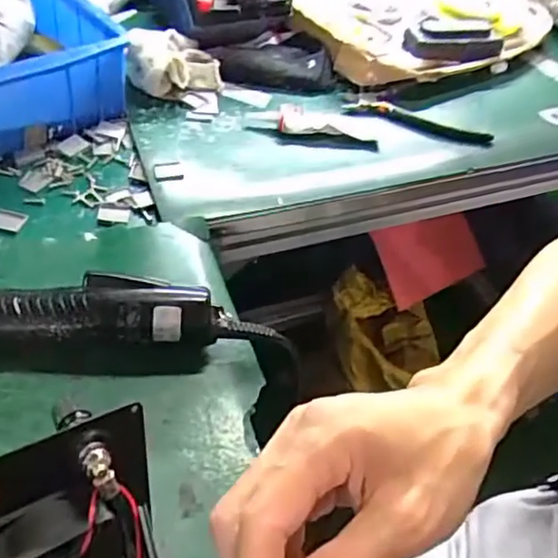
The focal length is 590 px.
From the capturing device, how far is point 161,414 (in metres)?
0.35

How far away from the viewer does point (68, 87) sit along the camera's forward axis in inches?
18.25

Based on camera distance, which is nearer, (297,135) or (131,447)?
(131,447)

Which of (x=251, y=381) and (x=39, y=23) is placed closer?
(x=251, y=381)

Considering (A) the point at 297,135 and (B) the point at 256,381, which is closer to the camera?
(B) the point at 256,381

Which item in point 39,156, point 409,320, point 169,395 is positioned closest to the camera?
point 169,395

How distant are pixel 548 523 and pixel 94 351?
318mm

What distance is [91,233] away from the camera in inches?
17.20

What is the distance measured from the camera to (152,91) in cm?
54.2

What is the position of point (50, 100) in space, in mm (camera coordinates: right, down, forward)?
(-189, -147, 463)

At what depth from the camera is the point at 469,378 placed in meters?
0.30

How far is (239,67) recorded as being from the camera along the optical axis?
1.893 feet

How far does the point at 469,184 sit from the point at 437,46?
0.549ft

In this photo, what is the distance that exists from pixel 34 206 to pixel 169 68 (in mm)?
179

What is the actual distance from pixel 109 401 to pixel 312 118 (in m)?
0.32

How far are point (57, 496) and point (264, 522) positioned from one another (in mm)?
93

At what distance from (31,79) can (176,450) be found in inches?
11.59

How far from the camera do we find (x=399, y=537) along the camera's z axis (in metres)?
0.23

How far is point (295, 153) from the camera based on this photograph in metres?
0.53

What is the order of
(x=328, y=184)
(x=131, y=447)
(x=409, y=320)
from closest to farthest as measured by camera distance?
1. (x=131, y=447)
2. (x=328, y=184)
3. (x=409, y=320)

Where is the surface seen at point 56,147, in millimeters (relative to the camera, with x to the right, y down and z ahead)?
(-192, -113, 489)

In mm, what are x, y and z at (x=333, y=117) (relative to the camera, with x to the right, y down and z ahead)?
(53, -157, 562)

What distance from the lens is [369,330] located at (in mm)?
1201
